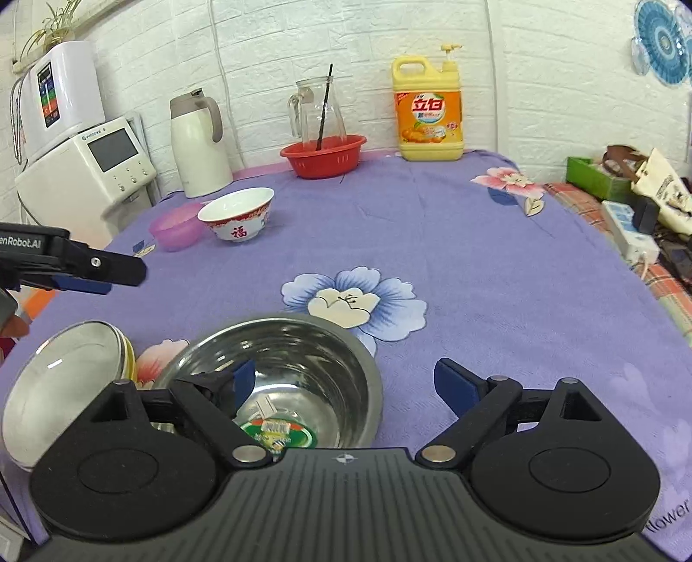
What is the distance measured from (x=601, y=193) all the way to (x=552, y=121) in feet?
0.772

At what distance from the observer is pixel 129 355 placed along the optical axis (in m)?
0.227

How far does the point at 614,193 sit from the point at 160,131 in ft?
3.869

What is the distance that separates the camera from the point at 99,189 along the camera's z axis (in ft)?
1.923

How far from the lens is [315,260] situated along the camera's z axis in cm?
36.1

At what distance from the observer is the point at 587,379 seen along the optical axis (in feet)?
0.572

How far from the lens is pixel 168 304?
1.086 ft

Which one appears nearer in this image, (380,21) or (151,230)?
(151,230)

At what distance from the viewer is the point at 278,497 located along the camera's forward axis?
0.145 ft

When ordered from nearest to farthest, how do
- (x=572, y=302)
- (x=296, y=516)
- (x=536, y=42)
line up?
(x=296, y=516)
(x=572, y=302)
(x=536, y=42)

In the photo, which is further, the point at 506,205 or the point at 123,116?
the point at 123,116

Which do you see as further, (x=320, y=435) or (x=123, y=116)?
(x=123, y=116)

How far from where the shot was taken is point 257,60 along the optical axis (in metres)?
0.628

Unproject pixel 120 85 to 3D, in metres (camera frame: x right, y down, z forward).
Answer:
(-0.662, -0.573, 0.634)

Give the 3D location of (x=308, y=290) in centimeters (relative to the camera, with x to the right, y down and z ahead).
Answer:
(-3.7, 0.9, 31.5)

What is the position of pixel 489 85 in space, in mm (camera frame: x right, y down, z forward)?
(346, -476, 621)

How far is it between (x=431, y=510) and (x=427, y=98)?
0.685 m

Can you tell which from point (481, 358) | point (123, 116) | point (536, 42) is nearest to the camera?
point (481, 358)

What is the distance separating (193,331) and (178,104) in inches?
23.64

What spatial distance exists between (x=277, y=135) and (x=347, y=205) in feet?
1.317

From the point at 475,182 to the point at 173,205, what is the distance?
64.8cm

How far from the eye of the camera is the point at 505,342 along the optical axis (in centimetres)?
22.1

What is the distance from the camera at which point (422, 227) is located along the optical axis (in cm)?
39.0
